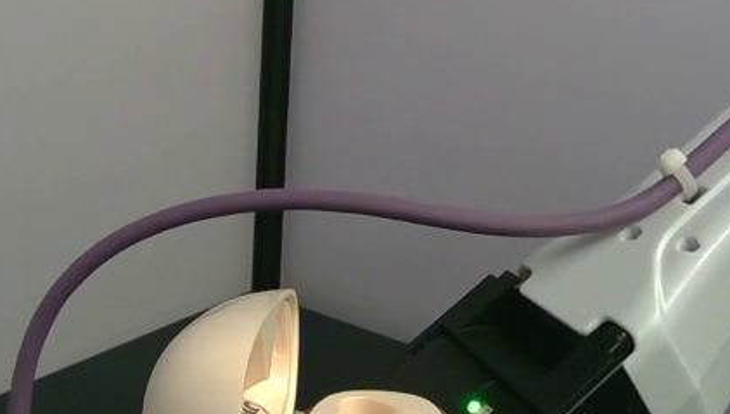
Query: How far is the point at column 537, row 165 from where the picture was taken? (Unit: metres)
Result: 0.837 metres
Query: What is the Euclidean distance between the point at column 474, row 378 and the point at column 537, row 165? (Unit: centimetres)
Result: 64.2 centimetres
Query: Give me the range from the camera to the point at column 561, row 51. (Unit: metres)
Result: 0.796 metres
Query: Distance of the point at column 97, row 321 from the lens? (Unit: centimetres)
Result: 86.5 centimetres
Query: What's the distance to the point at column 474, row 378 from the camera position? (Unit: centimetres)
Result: 22.2 centimetres
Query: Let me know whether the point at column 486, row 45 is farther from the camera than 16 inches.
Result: Yes
